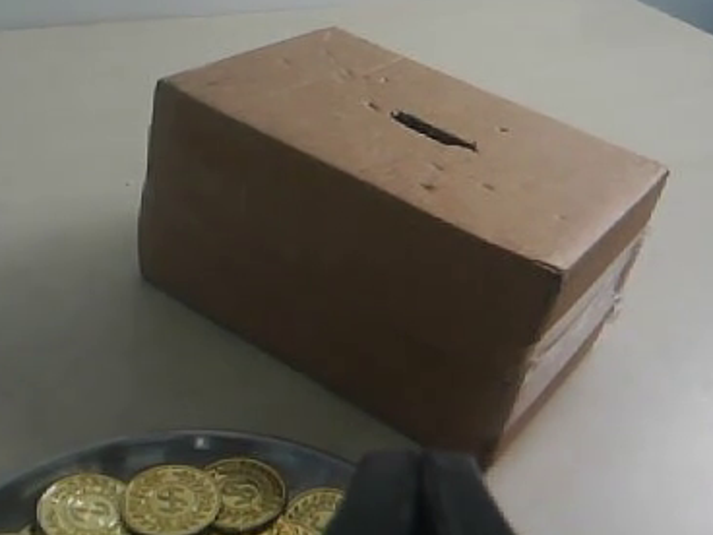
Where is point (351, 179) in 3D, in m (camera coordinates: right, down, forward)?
(-0.002, -0.035, 0.376)

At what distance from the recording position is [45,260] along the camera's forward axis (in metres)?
0.475

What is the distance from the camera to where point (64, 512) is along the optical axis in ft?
1.092

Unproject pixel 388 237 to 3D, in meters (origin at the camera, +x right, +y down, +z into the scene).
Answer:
(0.013, -0.012, 0.376)

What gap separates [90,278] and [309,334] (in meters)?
0.119

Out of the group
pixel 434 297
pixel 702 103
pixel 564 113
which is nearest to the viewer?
pixel 434 297

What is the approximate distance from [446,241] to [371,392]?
0.089 metres

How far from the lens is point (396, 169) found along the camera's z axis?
1.269 ft

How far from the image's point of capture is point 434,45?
829 mm

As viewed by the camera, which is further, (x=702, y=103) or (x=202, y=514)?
(x=702, y=103)

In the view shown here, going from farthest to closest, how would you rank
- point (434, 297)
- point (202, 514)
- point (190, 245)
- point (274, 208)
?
point (190, 245) > point (274, 208) > point (434, 297) > point (202, 514)

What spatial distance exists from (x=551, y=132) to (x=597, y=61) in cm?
46.3

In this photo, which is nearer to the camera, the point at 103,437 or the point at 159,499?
the point at 159,499

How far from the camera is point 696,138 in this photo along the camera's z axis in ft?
2.469

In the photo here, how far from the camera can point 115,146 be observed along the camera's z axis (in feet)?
1.909

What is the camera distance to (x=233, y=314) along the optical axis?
0.446 m

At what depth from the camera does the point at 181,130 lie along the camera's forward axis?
1.365 feet

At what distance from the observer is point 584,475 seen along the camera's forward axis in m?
0.411

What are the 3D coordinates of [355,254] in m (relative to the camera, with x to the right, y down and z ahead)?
(0.000, -0.005, 0.389)

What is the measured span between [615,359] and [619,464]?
0.078 metres

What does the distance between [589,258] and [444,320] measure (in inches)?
2.44

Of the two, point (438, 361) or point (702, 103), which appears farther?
point (702, 103)

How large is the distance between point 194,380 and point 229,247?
61 millimetres
